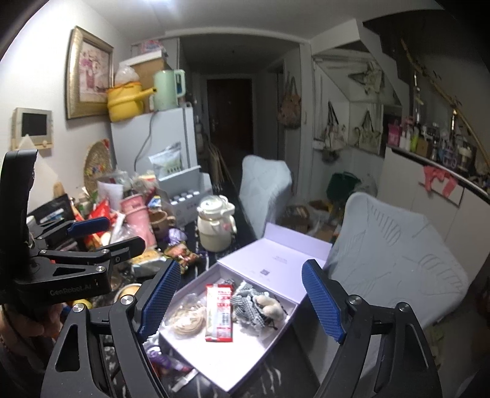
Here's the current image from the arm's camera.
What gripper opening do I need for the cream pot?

11.2 centimeters

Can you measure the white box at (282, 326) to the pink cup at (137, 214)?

49.4 centimeters

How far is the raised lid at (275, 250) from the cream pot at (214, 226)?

19.3 centimeters

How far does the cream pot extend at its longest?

17.4 centimeters

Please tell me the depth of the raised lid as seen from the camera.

54.0 centimeters

